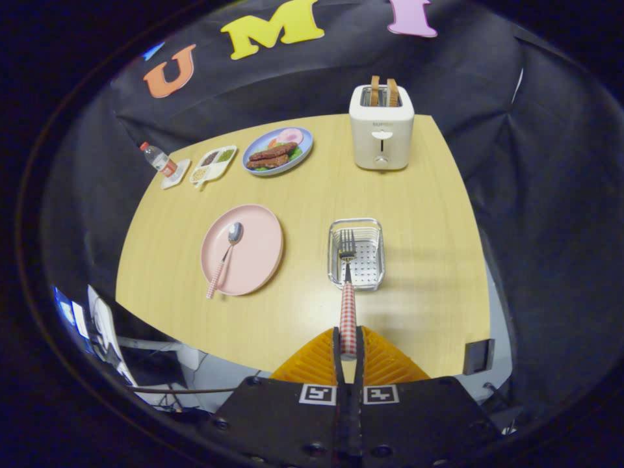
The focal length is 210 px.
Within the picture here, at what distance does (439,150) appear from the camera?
1.481 feet

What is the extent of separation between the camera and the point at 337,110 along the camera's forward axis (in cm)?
66.6

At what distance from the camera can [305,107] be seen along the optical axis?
66.4cm

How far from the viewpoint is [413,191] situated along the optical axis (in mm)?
407

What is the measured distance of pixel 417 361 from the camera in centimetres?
24.7

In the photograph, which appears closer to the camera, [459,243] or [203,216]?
[459,243]

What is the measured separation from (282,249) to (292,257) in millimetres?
25

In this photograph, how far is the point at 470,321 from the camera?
25.0 cm

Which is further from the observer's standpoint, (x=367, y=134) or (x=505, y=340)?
(x=505, y=340)

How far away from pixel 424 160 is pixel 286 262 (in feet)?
1.416

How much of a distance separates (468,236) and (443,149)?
311mm

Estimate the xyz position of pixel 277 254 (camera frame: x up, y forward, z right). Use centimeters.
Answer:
(-4.4, 39.8, -6.8)

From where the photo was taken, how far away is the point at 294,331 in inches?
13.02

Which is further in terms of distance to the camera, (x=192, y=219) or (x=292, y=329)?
(x=192, y=219)

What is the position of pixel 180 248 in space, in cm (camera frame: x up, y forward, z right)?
(-4.2, 49.4, -37.2)

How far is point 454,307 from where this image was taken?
0.272 m

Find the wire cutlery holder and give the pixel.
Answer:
(362, 253)

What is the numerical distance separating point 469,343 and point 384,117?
1.592ft

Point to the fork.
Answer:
(347, 286)
